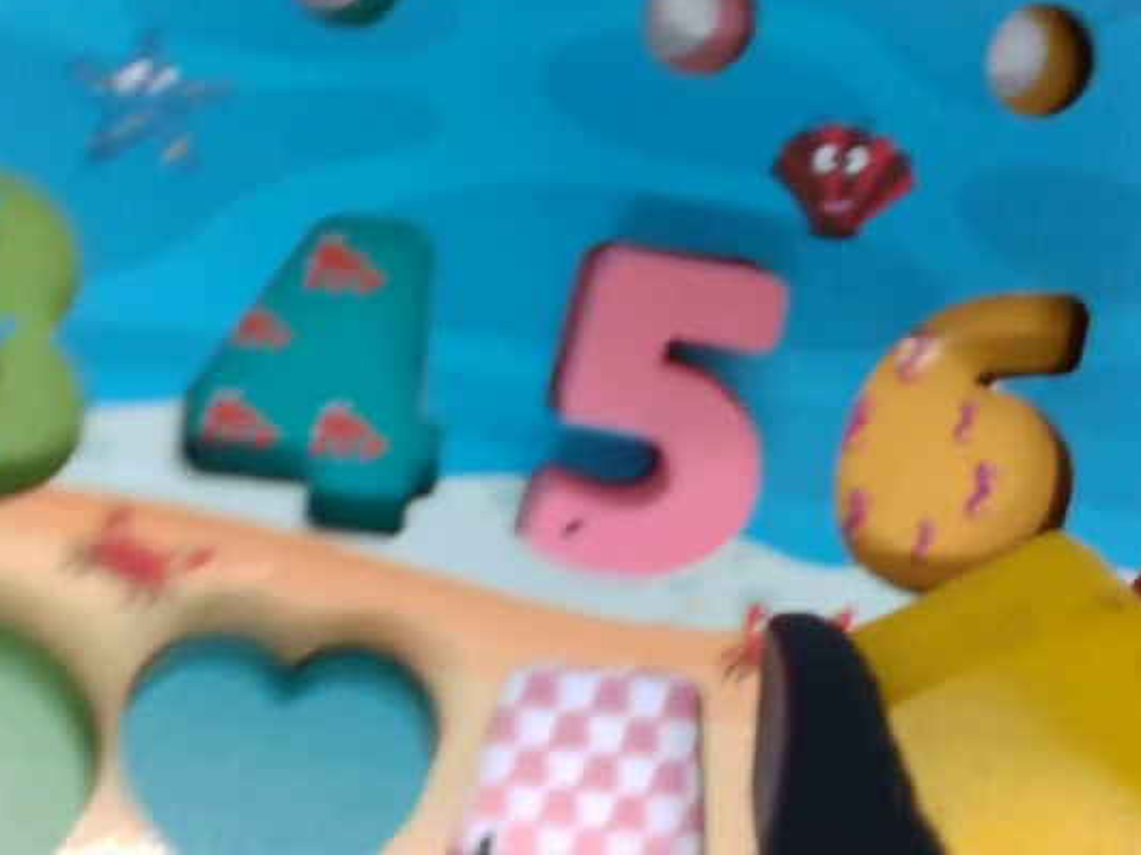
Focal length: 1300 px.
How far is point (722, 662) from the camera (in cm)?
16.6
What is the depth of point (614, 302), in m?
0.146
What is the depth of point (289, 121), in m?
0.145
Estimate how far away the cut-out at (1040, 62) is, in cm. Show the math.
Actual size: about 1.2 cm
Opposite edges: (1040, 5), (1040, 115)
Apparent size = 115 - 5 = 110 px
Distance = focal length * actual size / apparent size = 1300 * 1.2 / 110 = 14.2 cm
